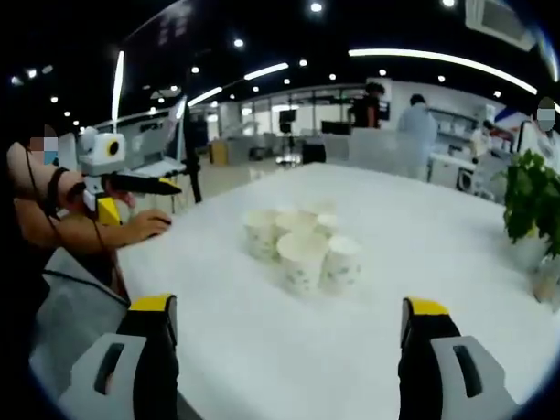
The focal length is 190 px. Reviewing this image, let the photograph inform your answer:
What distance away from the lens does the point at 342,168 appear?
1.11 metres

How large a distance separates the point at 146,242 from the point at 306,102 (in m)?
5.85

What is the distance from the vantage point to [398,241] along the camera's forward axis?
39.5cm

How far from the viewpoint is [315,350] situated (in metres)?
0.20

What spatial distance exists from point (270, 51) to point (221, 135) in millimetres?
2908

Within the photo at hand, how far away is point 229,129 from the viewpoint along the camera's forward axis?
207.01 inches

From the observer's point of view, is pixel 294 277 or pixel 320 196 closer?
pixel 294 277

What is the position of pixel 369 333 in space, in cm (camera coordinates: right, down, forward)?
(11.9, 16.8, 20.4)

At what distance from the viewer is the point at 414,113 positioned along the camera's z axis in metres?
1.59

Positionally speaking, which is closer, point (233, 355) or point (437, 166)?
point (233, 355)

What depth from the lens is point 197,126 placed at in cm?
512.6

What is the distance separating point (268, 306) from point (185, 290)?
0.16m

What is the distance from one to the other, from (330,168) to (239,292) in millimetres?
968

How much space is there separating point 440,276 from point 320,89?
5865 millimetres

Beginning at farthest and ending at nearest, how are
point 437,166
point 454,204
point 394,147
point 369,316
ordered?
point 437,166 > point 394,147 > point 454,204 > point 369,316

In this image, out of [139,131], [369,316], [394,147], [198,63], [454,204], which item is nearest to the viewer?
[369,316]

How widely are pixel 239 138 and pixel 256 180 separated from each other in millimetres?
4606

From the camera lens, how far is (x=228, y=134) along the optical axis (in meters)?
5.33

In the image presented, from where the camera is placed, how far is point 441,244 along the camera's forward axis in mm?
353

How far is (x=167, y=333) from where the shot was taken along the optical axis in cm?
6.5

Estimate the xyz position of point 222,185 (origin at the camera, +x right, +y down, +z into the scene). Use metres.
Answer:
(-1.108, -0.479, 3.636)

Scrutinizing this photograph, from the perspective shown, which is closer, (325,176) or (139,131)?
(325,176)

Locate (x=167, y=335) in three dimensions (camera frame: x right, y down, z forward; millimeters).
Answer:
(-51, 56, 63)
